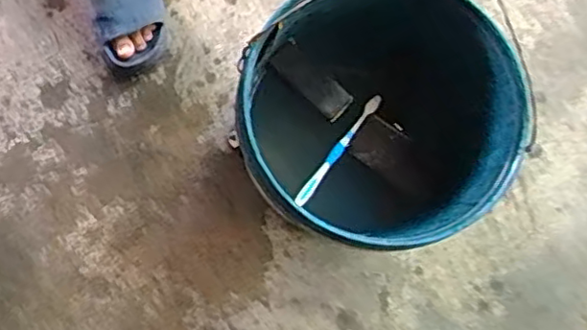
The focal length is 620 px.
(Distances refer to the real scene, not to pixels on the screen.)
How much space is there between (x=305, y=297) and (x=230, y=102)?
32.4 cm

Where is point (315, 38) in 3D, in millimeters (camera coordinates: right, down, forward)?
(29, -178, 885)

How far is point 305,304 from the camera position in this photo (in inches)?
39.21

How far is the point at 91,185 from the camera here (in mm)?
964

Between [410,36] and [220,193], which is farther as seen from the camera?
[220,193]

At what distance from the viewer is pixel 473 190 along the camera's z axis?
772 mm

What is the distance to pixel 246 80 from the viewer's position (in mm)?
698

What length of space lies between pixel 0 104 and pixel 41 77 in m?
0.081

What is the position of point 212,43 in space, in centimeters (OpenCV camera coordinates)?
(-13.6, -20.3, 102.9)

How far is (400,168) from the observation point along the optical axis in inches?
33.96

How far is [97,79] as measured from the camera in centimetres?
98.8

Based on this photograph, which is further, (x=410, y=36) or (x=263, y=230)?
(x=263, y=230)

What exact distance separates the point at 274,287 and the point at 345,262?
0.378 ft

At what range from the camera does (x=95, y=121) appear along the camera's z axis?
0.981m

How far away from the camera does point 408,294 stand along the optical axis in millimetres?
1024

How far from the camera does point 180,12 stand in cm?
102.5

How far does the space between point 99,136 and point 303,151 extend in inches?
13.00

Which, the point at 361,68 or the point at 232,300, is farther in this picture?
the point at 232,300

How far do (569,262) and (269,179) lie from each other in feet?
2.000

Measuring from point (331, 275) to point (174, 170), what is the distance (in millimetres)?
289

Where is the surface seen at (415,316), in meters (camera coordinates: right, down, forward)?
(0.176, 0.224, 1.025)
